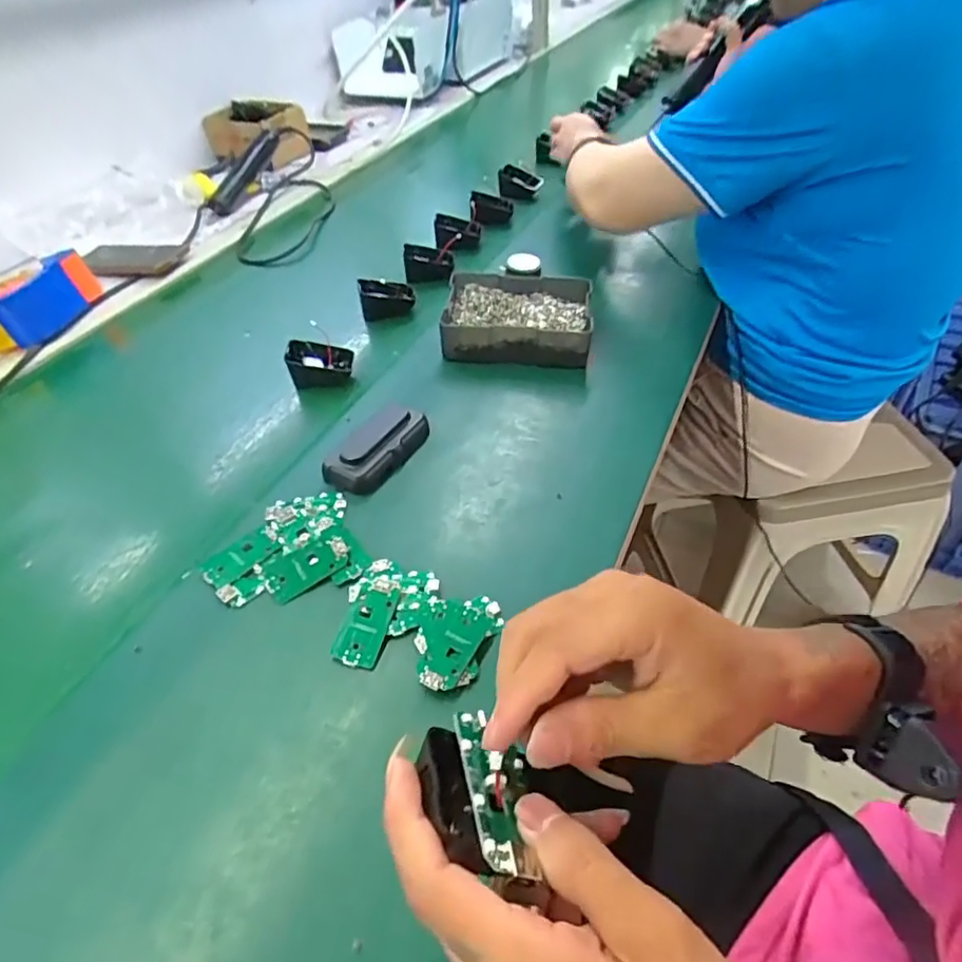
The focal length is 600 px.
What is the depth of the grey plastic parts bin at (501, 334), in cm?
66.7
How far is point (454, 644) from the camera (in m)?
0.410
